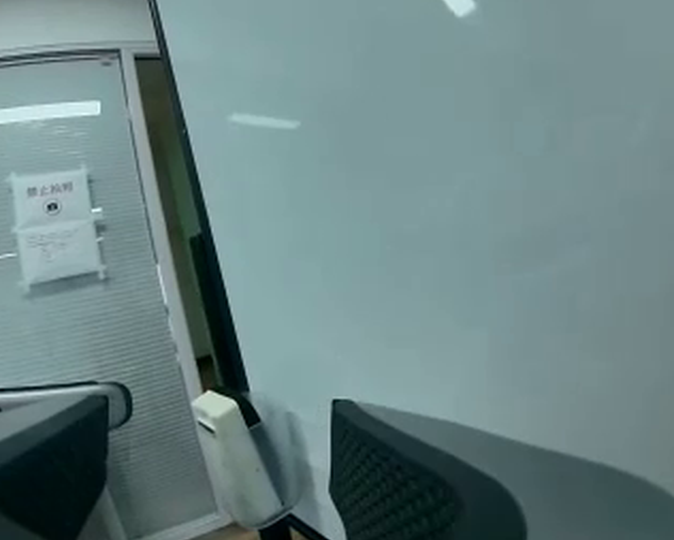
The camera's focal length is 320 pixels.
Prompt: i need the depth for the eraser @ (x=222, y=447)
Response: About 220 millimetres from the camera.

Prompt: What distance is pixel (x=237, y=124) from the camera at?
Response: Maybe 239 millimetres.

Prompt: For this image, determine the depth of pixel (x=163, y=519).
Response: 1074 millimetres.

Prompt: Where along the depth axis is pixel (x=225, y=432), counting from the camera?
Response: The depth is 218 millimetres.

